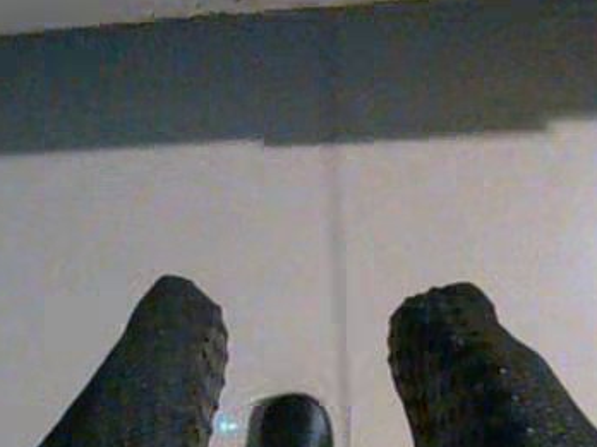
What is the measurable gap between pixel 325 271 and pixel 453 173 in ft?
0.49

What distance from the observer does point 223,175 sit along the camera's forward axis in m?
0.66

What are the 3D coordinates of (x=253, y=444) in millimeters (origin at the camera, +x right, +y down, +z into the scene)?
(-41, 201, 620)

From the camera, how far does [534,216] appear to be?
0.64m

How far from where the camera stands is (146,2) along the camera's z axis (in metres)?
0.62

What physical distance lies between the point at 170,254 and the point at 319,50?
9.43 inches

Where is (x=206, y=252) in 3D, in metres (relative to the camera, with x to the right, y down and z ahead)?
(-0.087, 0.027, 0.650)

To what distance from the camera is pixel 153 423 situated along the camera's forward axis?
0.07 metres

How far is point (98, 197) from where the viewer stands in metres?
0.66

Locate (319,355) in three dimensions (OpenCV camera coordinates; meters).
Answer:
(0.019, 0.121, 0.633)

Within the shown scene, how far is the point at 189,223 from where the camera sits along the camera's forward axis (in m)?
0.65

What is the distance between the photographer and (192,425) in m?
0.07

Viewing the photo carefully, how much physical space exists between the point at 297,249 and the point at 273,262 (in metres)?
0.03

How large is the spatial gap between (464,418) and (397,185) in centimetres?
57.7

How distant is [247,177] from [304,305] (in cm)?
13.2

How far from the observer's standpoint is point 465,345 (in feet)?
0.27

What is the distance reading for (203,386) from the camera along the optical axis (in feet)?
0.26

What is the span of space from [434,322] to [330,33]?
2.013 ft
